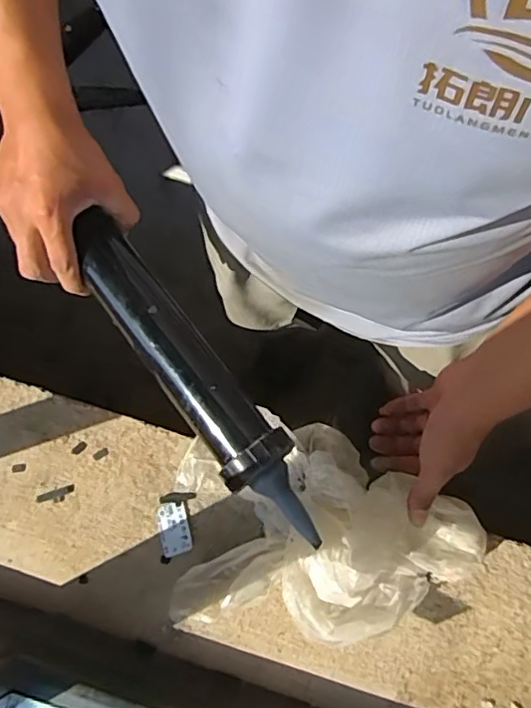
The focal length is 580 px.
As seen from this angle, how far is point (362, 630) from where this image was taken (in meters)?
0.49

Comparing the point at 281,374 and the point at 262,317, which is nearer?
the point at 262,317

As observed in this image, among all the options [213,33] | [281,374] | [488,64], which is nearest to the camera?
[488,64]

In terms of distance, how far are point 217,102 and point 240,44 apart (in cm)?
4.1

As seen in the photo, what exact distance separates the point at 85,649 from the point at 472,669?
0.36m

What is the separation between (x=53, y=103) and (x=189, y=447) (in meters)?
0.34

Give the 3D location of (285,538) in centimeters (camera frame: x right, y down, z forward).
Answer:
(2.0, 17.3, 54.2)

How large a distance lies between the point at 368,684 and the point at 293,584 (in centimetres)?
13.1

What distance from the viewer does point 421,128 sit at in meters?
0.22

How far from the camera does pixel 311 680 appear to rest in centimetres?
54.3

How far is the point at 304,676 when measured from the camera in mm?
544

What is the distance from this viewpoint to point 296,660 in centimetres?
54.5

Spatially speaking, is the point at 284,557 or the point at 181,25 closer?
the point at 181,25

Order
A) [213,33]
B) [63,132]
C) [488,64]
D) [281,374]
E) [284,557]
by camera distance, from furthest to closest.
[281,374] > [284,557] > [63,132] > [213,33] > [488,64]

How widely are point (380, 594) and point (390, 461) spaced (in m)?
0.12

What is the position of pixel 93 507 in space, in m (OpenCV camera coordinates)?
(-0.172, 0.155, 0.599)

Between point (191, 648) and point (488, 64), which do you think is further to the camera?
point (191, 648)

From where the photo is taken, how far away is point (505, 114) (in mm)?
194

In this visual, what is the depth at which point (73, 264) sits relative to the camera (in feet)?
1.61

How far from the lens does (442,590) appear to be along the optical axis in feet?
1.84

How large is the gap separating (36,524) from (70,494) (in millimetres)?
42

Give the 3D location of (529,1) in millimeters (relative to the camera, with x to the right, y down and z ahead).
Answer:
(75, -100, 159)

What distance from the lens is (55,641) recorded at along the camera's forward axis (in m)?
0.53
